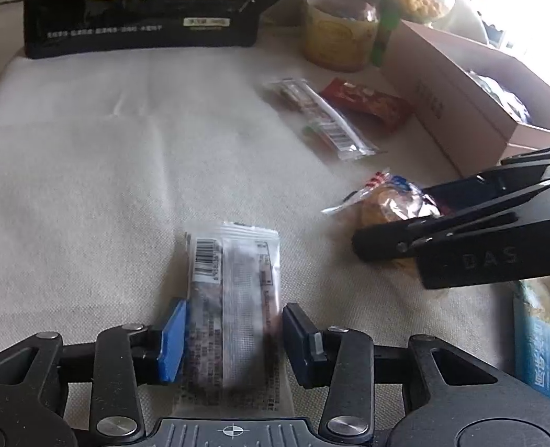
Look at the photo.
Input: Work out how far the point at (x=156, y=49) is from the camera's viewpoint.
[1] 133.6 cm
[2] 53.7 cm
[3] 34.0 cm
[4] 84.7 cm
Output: [3] 34.0 cm
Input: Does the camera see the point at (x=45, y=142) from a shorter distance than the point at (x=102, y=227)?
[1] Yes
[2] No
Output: [2] No
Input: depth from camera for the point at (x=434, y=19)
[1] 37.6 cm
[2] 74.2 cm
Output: [1] 37.6 cm
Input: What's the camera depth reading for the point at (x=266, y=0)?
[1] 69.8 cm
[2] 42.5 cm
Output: [2] 42.5 cm
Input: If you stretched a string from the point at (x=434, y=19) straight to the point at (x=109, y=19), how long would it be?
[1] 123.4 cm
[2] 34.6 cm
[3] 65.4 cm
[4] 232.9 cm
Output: [2] 34.6 cm
